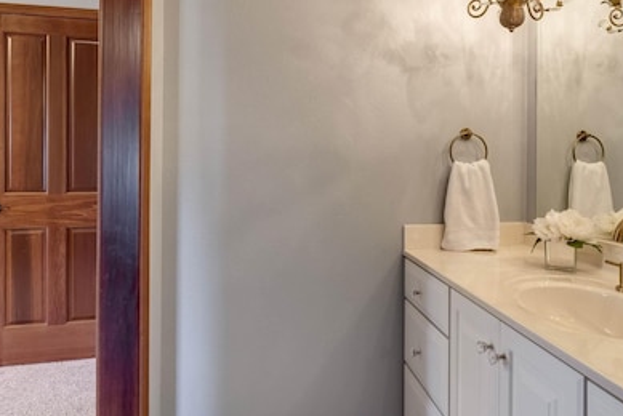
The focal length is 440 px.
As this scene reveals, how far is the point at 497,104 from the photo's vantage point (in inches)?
73.5

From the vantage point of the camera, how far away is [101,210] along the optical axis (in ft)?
5.02

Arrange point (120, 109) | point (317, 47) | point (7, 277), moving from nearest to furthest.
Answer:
point (120, 109) → point (317, 47) → point (7, 277)

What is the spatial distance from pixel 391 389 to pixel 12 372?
2.27m

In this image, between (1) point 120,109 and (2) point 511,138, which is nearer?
(1) point 120,109

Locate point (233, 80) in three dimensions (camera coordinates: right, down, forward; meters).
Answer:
(-0.31, -0.52, 1.77)

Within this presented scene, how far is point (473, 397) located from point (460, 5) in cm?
153

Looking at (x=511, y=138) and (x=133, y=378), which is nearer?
(x=133, y=378)

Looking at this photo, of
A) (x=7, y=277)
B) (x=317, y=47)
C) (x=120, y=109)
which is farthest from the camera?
(x=7, y=277)

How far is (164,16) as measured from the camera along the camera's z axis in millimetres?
1719

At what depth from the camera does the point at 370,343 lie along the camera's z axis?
194cm

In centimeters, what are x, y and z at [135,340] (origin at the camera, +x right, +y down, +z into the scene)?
(-56, 42, 156)

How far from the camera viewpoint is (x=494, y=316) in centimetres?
114

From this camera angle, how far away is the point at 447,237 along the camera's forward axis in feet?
6.02

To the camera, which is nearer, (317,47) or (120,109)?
(120,109)

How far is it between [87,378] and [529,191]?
8.61ft

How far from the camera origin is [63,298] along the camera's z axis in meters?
2.96

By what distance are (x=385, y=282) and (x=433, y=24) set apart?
1137mm

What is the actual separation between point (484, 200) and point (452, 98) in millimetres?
468

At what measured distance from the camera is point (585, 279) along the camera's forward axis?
55.3 inches

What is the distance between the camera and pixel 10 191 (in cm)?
284

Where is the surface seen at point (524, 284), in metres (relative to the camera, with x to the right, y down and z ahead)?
(0.68, 0.24, 1.36)

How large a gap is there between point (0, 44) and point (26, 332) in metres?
1.72
